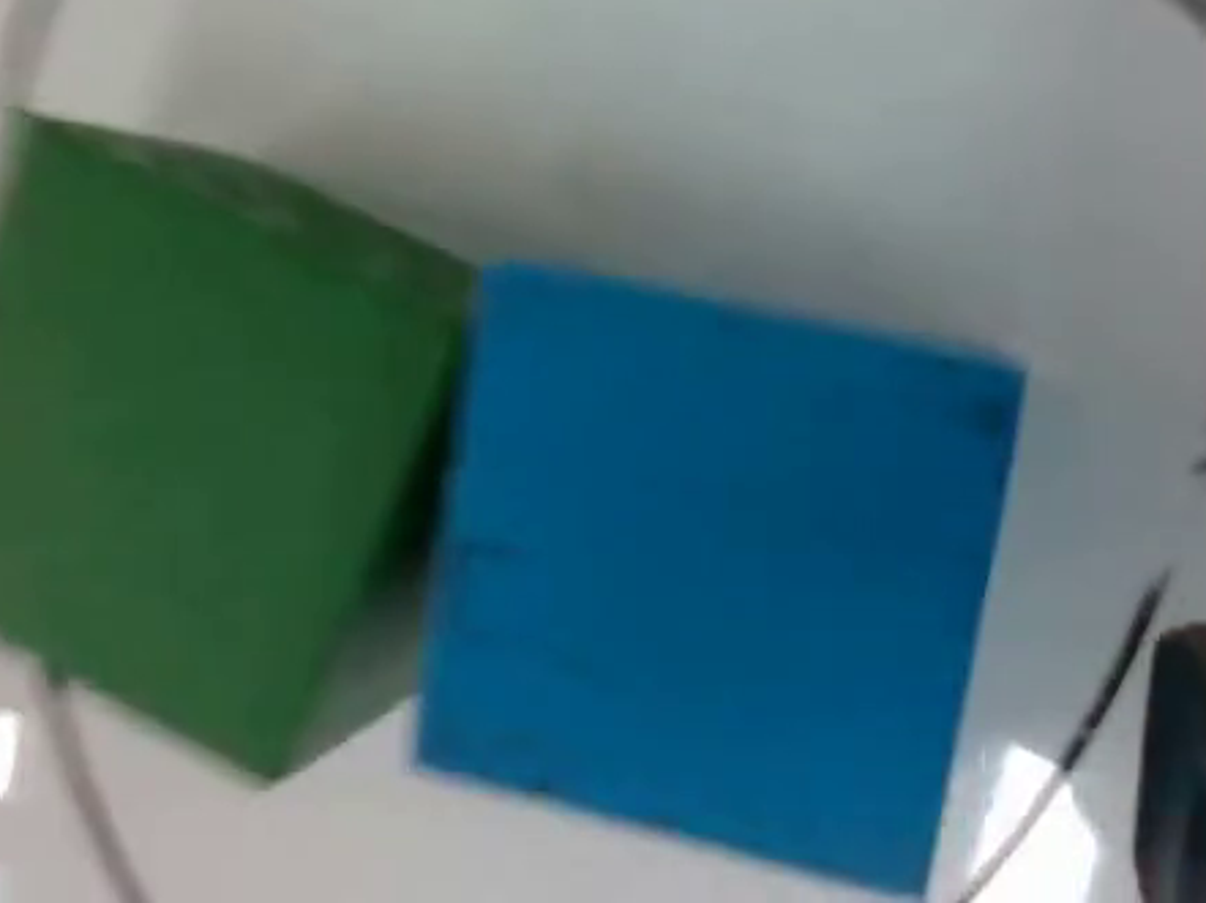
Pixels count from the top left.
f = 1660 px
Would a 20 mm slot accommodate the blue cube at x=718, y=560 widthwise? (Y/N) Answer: N
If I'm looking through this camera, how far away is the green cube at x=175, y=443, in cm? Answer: Roughly 16.1 cm.
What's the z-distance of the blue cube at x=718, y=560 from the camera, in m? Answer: Estimated at 0.151 m.
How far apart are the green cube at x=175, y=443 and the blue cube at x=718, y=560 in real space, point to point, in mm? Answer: Looks like 54 mm.
